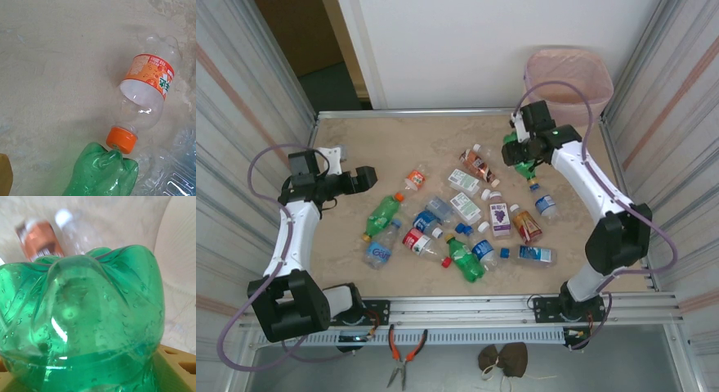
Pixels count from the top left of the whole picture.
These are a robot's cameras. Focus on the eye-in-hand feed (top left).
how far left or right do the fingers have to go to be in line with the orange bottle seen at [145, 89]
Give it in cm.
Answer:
right 2.4 centimeters
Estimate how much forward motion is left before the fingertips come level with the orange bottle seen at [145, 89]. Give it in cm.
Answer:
16.7 centimeters
